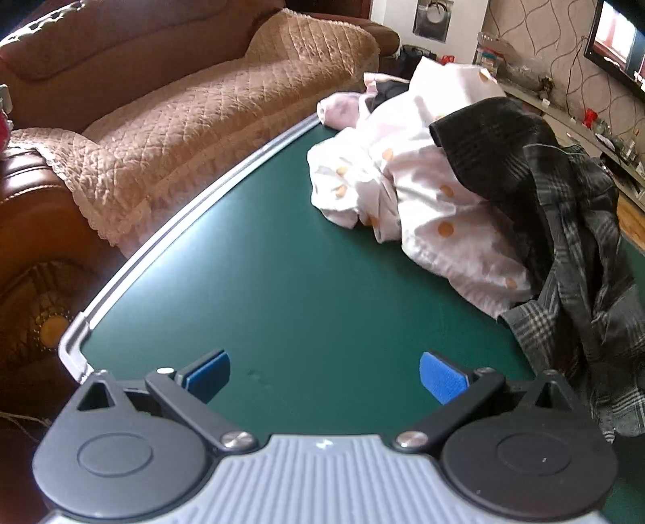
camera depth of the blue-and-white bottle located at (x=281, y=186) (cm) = Not visible.
extra depth of the green tabletop located at (x=262, y=282) over point (x=309, y=386) (cm) = 4.5
est. distance point (x=361, y=246) to point (x=108, y=152) (cm) = 59.9
